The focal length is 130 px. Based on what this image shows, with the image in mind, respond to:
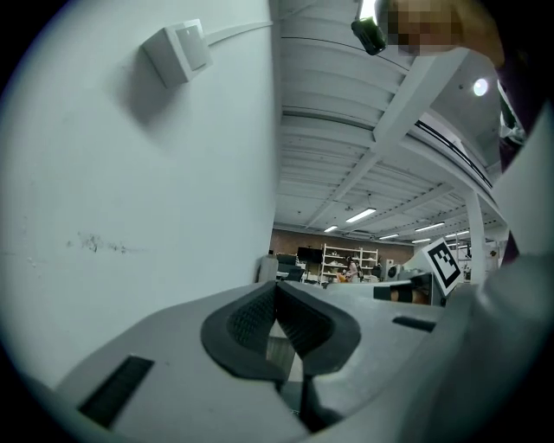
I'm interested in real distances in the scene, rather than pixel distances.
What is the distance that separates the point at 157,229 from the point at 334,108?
1.730 meters

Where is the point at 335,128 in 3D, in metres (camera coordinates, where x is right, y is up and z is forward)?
(0.663, 1.032, 1.225)

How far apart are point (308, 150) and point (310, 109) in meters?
0.685

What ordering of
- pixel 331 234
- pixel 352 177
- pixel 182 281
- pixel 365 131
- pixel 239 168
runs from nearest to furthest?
pixel 182 281
pixel 239 168
pixel 365 131
pixel 352 177
pixel 331 234

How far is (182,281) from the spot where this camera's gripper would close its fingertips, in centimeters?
24.8

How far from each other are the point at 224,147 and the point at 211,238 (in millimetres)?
256

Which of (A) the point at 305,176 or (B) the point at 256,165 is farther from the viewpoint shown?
(A) the point at 305,176

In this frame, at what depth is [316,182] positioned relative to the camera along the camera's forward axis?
2646 mm

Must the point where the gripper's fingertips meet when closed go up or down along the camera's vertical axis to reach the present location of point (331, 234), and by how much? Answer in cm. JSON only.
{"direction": "down", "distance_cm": 59.6}

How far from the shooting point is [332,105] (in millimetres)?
1055

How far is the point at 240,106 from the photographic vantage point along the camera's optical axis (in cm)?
34.4

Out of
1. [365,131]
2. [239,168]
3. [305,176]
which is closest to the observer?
[239,168]

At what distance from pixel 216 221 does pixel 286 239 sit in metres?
5.118

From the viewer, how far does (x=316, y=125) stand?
124.0 cm

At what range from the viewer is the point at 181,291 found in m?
0.221

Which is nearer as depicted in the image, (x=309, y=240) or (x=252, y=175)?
(x=252, y=175)

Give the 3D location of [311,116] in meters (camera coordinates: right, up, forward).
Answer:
(0.398, 1.192, 1.248)

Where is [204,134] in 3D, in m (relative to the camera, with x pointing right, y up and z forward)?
(-0.154, 0.183, 0.231)

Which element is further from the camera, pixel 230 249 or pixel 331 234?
pixel 331 234

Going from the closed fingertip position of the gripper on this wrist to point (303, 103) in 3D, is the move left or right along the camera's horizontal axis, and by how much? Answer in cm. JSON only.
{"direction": "right", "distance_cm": 27.9}

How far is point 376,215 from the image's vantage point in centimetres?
369.6

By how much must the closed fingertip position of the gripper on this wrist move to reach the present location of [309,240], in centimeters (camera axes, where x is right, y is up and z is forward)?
(136.2, -83.6, 520.1)

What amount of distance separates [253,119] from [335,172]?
2.109 meters

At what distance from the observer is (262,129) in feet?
2.131

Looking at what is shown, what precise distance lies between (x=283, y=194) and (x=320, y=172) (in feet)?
4.247

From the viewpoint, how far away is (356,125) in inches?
47.87

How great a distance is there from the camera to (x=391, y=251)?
5.015 meters
